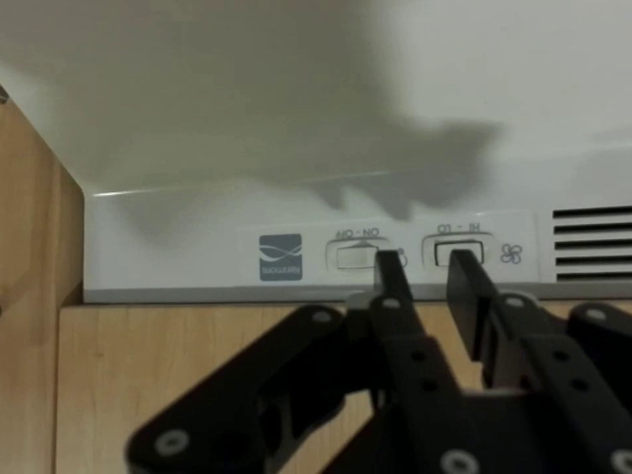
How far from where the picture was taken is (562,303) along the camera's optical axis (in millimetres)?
189

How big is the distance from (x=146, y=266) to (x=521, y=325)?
20.8cm

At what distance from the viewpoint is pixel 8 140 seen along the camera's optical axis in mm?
295

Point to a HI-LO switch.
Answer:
[445, 253]

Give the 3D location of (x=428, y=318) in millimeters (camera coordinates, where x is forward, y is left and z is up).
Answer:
(204, -48, -35)

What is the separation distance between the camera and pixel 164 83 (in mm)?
190

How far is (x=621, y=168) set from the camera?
189 millimetres

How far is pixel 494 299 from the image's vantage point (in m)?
0.129

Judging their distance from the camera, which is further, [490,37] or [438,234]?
[438,234]

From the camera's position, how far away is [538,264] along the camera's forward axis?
0.199 metres

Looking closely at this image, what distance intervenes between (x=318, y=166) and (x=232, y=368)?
0.463 ft

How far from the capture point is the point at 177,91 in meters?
0.194

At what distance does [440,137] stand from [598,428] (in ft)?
0.477

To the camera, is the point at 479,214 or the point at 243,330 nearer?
the point at 479,214

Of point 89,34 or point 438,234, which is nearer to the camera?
point 89,34

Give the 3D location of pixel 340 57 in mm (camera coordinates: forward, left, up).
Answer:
(168, -9, 63)

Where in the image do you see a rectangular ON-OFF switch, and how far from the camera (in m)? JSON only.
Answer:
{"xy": [355, 257], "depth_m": 0.226}

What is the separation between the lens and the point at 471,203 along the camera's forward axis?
20.9 cm

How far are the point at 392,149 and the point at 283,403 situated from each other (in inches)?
5.40
